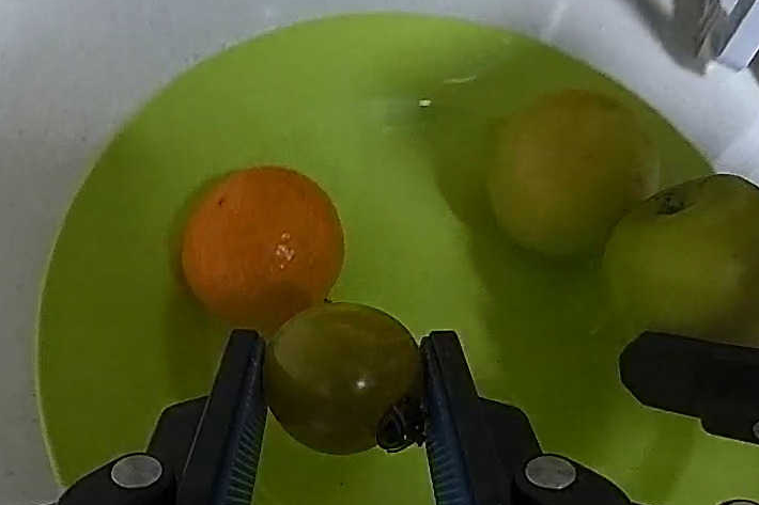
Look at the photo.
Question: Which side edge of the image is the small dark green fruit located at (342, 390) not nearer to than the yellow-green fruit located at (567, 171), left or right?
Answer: right

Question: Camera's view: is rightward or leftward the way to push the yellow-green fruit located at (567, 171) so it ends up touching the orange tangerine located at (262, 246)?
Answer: leftward

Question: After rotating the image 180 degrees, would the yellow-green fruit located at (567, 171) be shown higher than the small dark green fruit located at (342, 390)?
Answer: no

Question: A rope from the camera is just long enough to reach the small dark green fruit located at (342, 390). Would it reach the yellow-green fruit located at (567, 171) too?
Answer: no

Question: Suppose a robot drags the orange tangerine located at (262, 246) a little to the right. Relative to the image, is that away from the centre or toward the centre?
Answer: toward the centre

